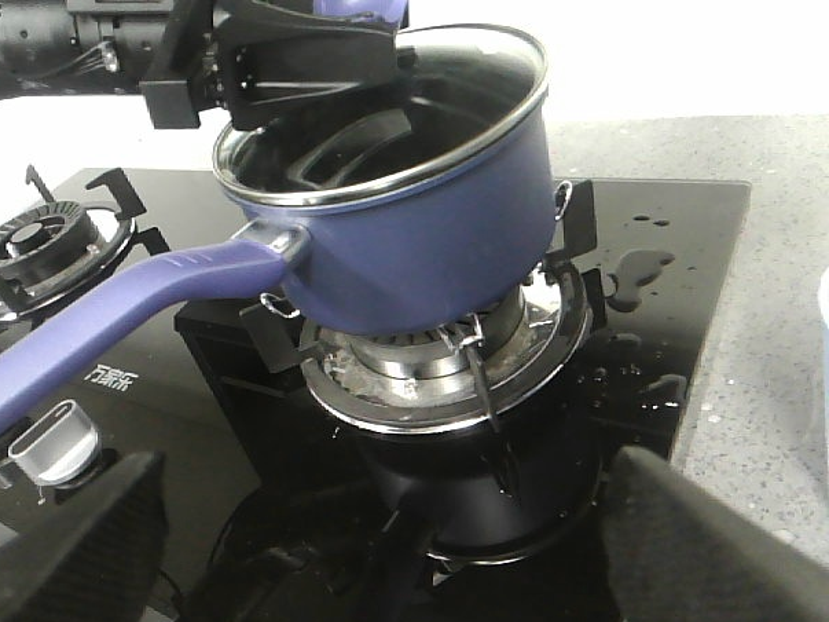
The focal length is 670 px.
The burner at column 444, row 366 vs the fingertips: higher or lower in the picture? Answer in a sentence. The burner at column 444, row 366 is higher in the picture.
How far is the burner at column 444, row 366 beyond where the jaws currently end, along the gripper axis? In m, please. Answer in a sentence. Ignoring sideways offset, the burner at column 444, row 366 is ahead of the fingertips along the tool axis by 0.223 m.
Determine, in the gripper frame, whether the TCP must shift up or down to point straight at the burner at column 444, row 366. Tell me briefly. Move down.
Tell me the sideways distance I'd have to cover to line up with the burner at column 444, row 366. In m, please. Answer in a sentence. The arm's lateral step to align the jaws with the burner at column 444, row 366 is 0.029 m right.
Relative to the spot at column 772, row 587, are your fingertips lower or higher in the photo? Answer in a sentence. The fingertips are higher in the photo.
